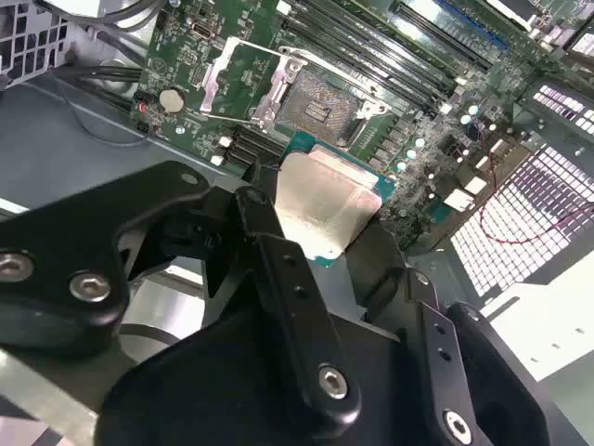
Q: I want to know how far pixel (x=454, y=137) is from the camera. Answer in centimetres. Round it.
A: 33 cm
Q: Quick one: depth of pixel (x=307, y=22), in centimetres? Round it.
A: 28 cm
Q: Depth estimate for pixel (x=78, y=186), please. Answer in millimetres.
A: 249 mm
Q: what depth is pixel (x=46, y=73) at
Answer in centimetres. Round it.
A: 29 cm
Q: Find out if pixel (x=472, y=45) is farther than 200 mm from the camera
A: Yep
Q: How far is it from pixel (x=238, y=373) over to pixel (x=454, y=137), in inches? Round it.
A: 13 in
